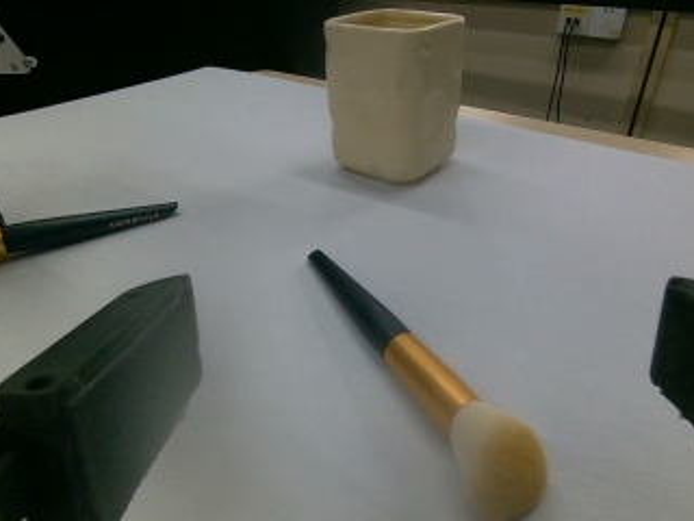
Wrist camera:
Operator: Which of the spot at (493, 328) and the spot at (352, 207) is the camera farther from?
Robot: The spot at (352, 207)
Operator: Give me the depth of the spot at (285, 289). (Unit: metres)
Robot: 0.256 m
Operator: how far away is the spot at (20, 322) from the camera in this shot
(Unit: metres)
Robot: 0.246 m
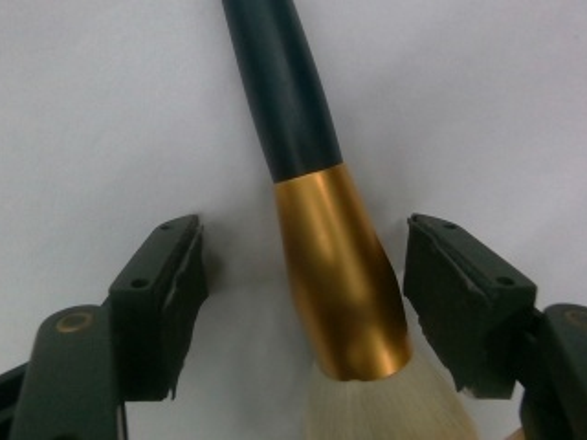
Operator: Which of the spot at (13, 189) and the spot at (277, 391) is the camera farther from?
Robot: The spot at (277, 391)
Operator: Give me the depth of the spot at (87, 65). (Unit: metres)
Robot: 0.092 m
Operator: how far away is the spot at (107, 151) from the camera in this shot
(Unit: metres)
Robot: 0.096 m
